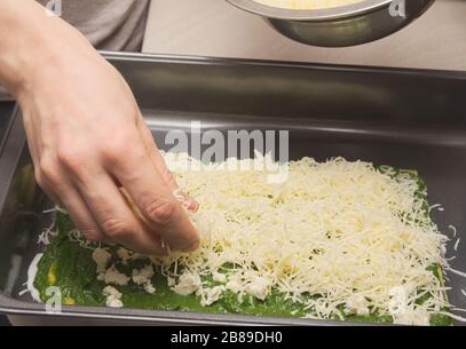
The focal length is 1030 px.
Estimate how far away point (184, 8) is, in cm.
84.5
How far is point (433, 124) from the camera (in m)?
0.794
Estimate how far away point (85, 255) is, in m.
0.726
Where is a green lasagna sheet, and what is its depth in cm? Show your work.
Position in the image: (88, 287)
Edge pixels: (37, 277), (442, 280)
Size in the image = sqrt((442 - 37)^2 + (280 - 277)^2) = 405 px
True size: about 28.0 cm
Depth = focal length * true size / size in the image = 1030 * 28.0 / 405 = 71.2 cm
